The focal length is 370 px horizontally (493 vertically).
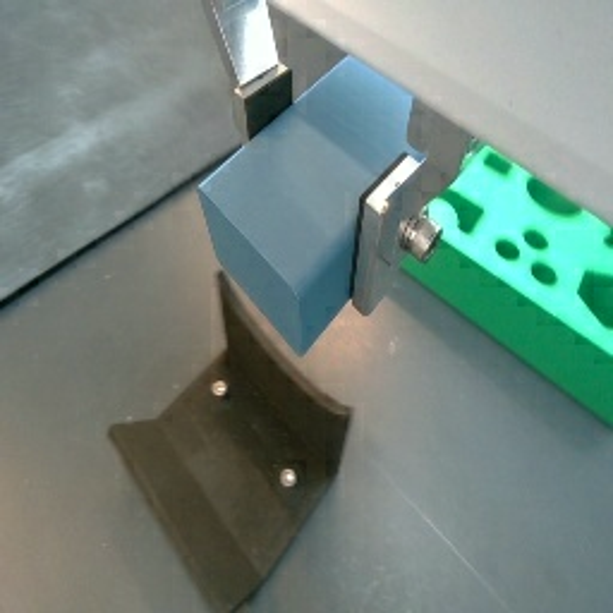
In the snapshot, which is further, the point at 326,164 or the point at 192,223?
the point at 192,223

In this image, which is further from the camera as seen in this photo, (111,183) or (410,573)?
(111,183)

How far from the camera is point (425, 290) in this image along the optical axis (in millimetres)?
365

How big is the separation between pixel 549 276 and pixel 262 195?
0.980ft

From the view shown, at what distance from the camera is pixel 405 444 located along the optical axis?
0.945 ft

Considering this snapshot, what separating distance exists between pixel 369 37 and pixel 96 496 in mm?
280

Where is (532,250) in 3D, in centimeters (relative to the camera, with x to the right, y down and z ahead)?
(20.3, -3.7, 32.3)

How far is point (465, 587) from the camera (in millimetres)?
242

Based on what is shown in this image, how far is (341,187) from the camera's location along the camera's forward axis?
0.394ft

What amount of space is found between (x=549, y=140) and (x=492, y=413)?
0.280 metres

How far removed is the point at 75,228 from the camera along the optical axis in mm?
362

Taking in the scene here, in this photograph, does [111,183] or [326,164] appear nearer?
[326,164]

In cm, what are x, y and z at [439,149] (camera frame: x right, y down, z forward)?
(3.8, -3.2, 10.2)

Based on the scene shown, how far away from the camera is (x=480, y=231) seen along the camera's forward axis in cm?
33.4

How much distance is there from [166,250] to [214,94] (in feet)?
0.542

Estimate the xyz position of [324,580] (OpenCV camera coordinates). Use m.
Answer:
(0.016, 0.134, 0.241)

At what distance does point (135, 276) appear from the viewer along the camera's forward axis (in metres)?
0.359

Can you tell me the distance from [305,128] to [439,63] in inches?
2.65

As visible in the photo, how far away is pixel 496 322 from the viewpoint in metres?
0.328

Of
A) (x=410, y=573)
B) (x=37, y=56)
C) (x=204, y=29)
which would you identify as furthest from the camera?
(x=204, y=29)

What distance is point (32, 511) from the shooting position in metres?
0.255

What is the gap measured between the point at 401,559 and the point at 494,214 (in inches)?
9.54

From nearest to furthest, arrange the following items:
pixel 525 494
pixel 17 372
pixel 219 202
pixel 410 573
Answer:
pixel 219 202 → pixel 410 573 → pixel 525 494 → pixel 17 372
